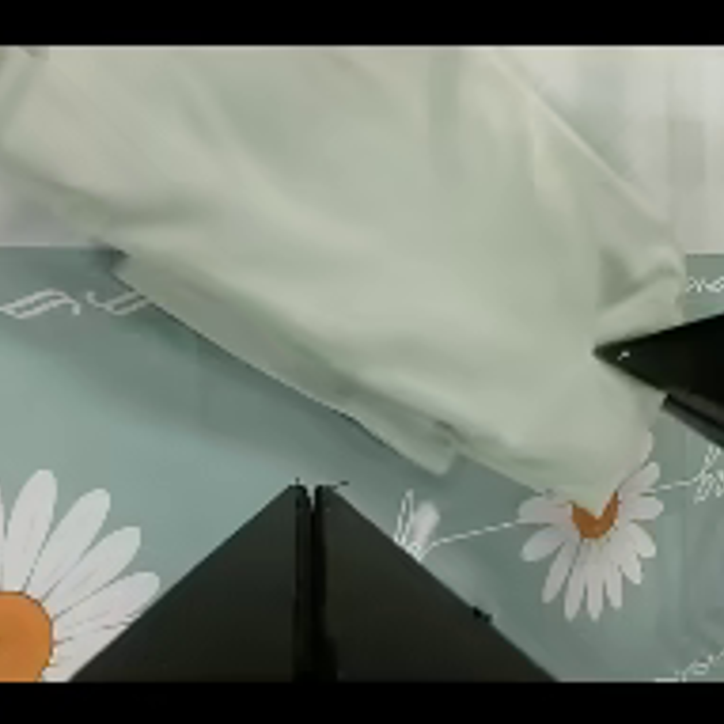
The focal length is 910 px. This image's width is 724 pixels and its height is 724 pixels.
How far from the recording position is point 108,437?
31.9 centimetres

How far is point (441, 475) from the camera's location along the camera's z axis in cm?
41.6

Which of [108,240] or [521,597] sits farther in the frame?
[521,597]

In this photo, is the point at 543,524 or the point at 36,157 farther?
the point at 543,524

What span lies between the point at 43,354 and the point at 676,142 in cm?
38.2

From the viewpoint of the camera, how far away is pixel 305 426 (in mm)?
370

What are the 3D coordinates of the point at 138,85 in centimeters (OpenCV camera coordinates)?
(-7.6, -9.5, 30.9)

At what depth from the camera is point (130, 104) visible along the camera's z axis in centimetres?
30.7

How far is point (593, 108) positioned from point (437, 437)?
0.672 ft

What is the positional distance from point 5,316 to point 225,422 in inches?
3.60

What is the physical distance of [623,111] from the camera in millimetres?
498

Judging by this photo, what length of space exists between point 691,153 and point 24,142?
15.38 inches

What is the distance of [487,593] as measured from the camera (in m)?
0.433

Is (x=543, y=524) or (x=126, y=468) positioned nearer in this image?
(x=126, y=468)

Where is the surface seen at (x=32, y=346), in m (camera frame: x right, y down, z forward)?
(-0.111, -0.005, 0.302)

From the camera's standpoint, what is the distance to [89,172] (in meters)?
0.298

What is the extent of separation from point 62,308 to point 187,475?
0.077 meters

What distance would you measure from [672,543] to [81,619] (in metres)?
0.347

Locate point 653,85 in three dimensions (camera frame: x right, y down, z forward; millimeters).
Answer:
(161, -153, 514)

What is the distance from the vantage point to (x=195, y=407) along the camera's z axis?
0.340 metres

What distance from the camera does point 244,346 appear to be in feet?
1.151
